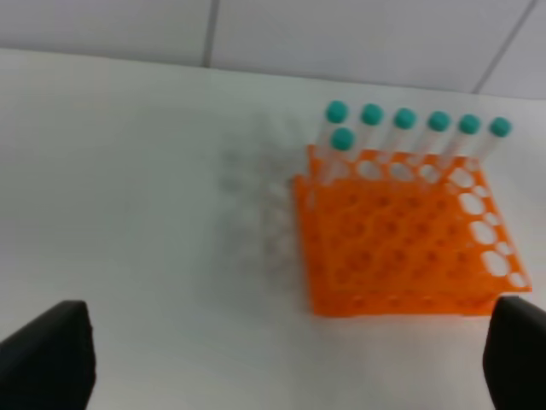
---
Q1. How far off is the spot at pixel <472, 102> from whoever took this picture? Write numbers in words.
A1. twenty-nine inches

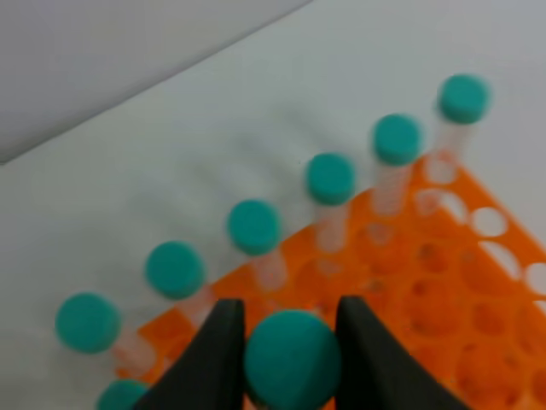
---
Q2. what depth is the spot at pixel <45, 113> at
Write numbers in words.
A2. fifteen inches

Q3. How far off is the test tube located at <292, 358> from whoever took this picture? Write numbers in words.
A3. four inches

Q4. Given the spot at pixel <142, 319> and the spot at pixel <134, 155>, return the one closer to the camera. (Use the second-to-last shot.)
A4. the spot at pixel <142, 319>

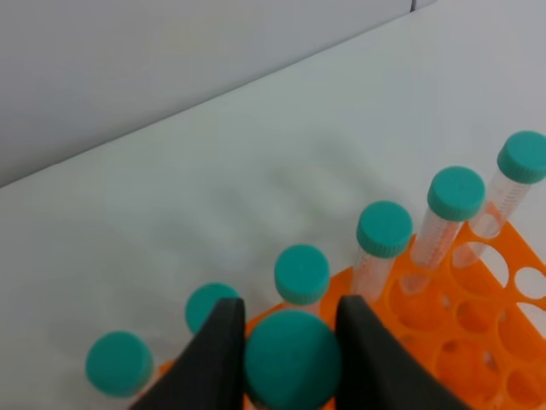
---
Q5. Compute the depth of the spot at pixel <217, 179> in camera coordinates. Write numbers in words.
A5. fourteen inches

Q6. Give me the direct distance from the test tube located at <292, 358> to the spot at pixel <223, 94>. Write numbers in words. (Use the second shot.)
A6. twelve inches

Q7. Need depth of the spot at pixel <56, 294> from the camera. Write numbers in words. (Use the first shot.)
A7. seventeen inches

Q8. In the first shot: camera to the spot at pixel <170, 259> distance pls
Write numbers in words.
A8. nineteen inches

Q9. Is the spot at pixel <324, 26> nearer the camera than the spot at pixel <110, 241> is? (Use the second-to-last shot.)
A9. no

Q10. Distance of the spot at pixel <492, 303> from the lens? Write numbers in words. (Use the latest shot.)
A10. ten inches

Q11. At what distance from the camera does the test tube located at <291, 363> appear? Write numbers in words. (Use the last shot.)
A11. four inches

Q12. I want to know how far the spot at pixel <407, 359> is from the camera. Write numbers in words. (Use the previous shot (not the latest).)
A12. three inches

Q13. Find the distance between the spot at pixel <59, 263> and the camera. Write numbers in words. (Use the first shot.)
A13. seventeen inches

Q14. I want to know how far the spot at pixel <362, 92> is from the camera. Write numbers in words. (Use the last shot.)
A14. sixteen inches

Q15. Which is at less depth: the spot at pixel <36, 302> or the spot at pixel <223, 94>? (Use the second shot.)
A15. the spot at pixel <36, 302>

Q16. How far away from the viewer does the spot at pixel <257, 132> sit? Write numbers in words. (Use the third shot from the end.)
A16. twenty-four inches

